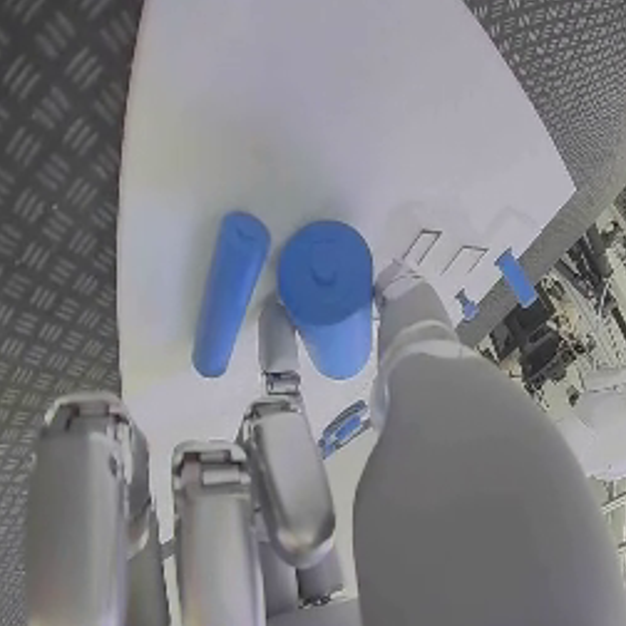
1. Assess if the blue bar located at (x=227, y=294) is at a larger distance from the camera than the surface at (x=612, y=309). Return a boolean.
false
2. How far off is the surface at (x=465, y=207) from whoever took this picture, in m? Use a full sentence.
As far as I can tell, the surface at (x=465, y=207) is 0.178 m from the camera.
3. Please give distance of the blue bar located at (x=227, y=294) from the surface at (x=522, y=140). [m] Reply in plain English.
Straight-line distance, the blue bar located at (x=227, y=294) to the surface at (x=522, y=140): 0.171 m.
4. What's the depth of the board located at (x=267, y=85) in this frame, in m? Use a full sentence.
The board located at (x=267, y=85) is at a depth of 0.077 m.
